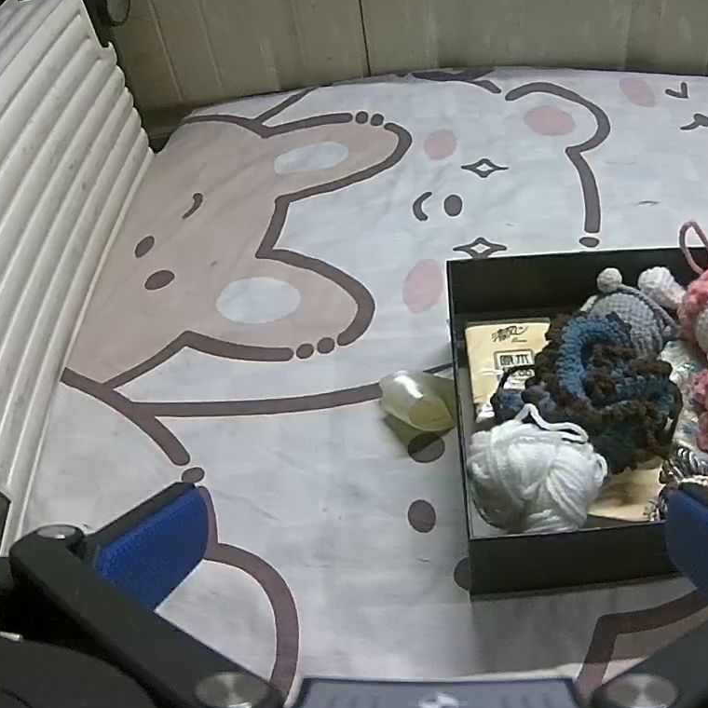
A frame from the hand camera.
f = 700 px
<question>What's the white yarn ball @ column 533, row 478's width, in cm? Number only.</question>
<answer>5.8</answer>
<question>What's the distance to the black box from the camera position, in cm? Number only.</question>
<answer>41.3</answer>
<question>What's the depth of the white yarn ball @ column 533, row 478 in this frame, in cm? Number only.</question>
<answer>28.8</answer>
